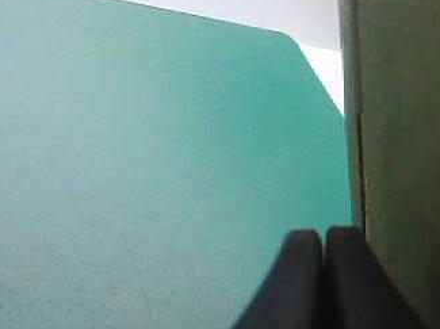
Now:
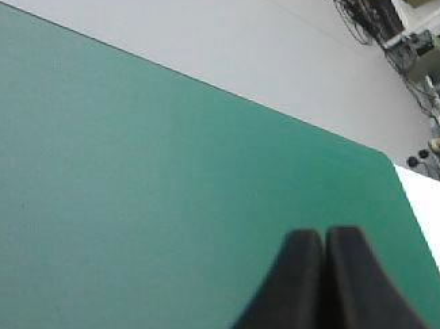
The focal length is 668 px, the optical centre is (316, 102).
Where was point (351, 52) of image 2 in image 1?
out of view
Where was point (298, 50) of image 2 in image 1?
out of view
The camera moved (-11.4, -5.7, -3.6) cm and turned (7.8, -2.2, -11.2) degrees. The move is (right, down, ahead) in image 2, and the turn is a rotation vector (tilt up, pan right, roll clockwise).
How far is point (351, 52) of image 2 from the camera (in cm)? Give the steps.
Same point in image 1: out of view, so can't triangulate
Depth ~ 417.4 cm
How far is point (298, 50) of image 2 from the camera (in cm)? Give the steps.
Same point in image 1: out of view, so can't triangulate
Depth ~ 343.4 cm
